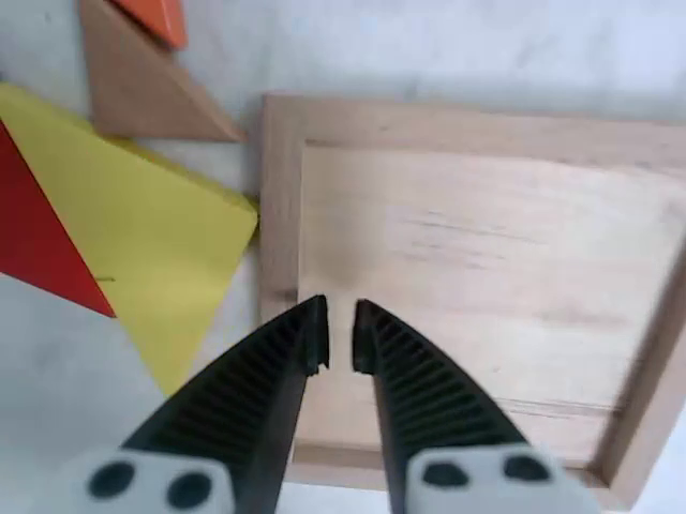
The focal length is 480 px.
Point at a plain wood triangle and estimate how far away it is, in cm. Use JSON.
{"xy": [135, 90], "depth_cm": 12.3}
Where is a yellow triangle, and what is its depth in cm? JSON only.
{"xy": [150, 251], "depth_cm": 14.1}
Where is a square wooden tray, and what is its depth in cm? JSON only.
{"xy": [280, 193], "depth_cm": 13.2}
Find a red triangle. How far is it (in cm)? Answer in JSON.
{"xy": [39, 242], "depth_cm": 14.0}
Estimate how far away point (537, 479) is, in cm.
7.5
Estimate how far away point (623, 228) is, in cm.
13.7
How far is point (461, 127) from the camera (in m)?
0.123
